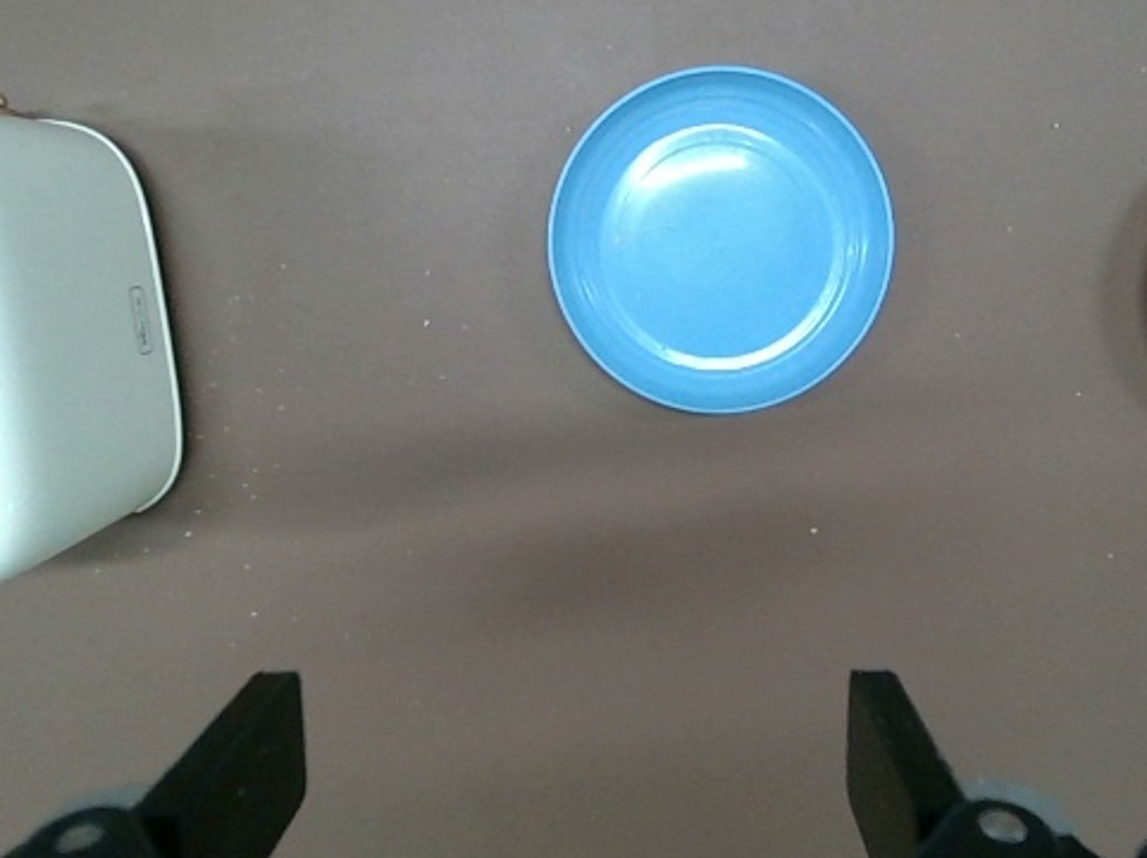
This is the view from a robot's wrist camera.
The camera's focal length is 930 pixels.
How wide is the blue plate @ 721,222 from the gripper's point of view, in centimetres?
19.8
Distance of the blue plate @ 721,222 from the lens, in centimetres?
54.2
